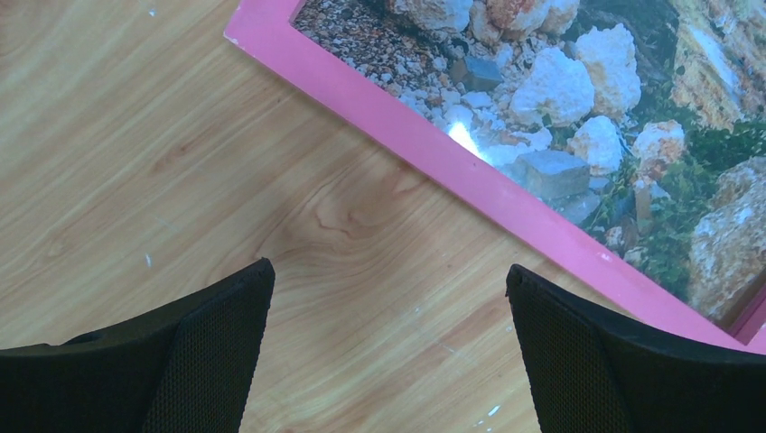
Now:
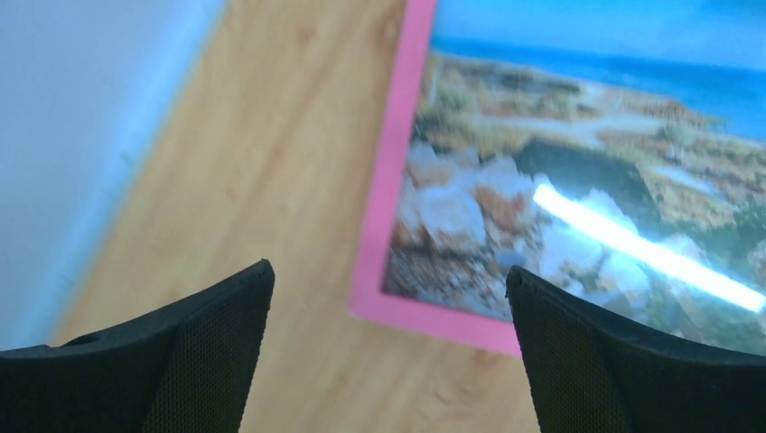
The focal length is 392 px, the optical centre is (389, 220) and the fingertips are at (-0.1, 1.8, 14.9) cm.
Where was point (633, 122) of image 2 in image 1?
out of view
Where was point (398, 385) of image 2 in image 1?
[267, 182]
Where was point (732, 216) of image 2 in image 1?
[733, 124]
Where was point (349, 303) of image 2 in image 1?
[233, 18]
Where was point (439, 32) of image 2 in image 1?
out of view
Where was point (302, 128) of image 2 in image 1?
out of view
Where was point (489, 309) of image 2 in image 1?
[430, 123]
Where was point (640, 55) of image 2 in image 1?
out of view
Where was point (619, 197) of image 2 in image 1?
[642, 49]
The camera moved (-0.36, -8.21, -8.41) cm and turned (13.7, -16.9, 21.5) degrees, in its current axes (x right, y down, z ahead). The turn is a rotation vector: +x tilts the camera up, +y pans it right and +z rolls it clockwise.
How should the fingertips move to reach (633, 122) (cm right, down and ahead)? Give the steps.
In image 1: out of view, so can't triangulate
Depth by eye ≈ 26.6 cm
Right of the camera ≈ 16.8 cm
Down from the camera ≈ -6.8 cm
Offset = (right, down, depth) - fingertips = (16.8, -6.8, 26.6) - (-0.1, 1.8, 14.9) = (16.9, -8.6, 11.7) cm
If I closed now, would that point be between the fingertips? no
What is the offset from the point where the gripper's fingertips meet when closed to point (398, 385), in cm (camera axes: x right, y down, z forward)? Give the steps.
In image 1: (267, 182)
Lens distortion: small
With the camera's turn undone = (267, 182) rotated by (-13.7, 16.9, -21.5) degrees = (395, 299)
Parallax in y = 299 - 385 = -86 px
Pixels from centre = 299 - 220 = 79 px
Depth = (focal length × move down - pixels from centre × move ahead) / parallax = (392 × (-8.21) - 79 × (-8.41)) / (-86) = (-3218.32 - (-664.39)) / (-86) = -2553.93 / (-86) = 29.7 cm
Right of the camera ≈ 0.7 cm
Down from the camera ≈ 12.7 cm
Offset = (right, down, depth) - fingertips = (0.7, 12.7, 29.7) - (-0.1, 1.8, 14.9) = (0.8, 10.9, 14.8) cm
If I closed now, would that point be between the fingertips? no
